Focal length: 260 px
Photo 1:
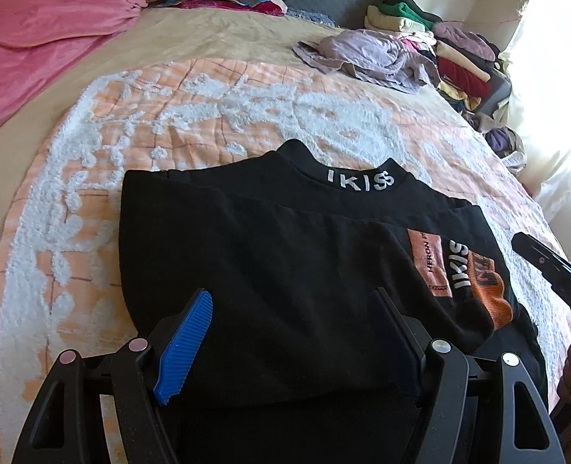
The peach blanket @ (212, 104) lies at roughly 31 cm from the camera.
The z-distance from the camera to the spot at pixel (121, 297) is 15 cm.
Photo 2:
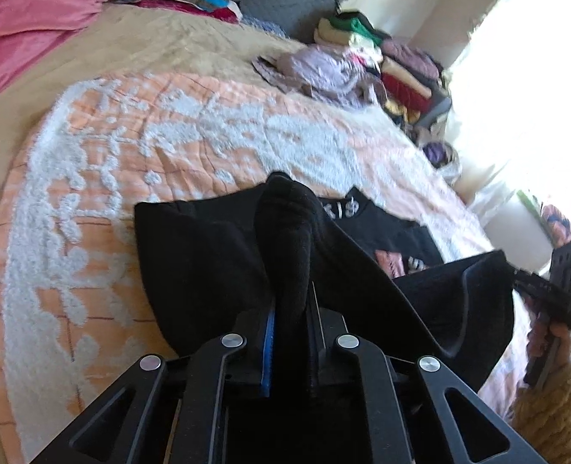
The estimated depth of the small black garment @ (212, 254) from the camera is 17 cm.
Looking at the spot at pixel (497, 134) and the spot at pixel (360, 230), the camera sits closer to the spot at pixel (360, 230).
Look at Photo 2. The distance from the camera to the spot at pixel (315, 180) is 36 cm.
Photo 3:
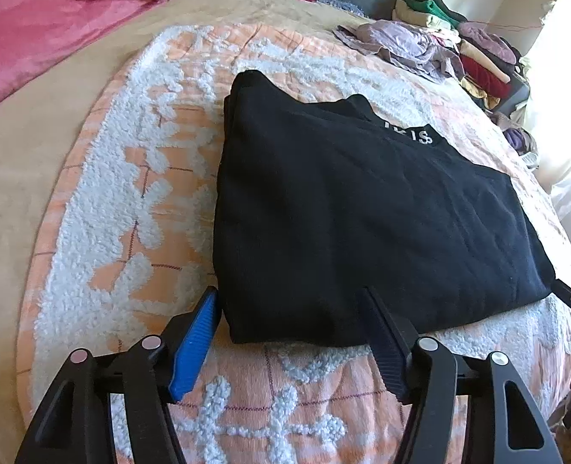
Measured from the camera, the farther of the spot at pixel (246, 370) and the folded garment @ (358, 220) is the folded garment @ (358, 220).
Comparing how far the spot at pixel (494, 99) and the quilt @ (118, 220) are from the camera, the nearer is the quilt @ (118, 220).
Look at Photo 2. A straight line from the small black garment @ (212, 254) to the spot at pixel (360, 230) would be 20 cm long.
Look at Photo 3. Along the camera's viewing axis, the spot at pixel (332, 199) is 16 cm out.
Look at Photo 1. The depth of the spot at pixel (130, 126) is 24 cm.
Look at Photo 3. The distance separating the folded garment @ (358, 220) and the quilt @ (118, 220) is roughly 15 cm.
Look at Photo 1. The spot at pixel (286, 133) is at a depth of 30 cm.
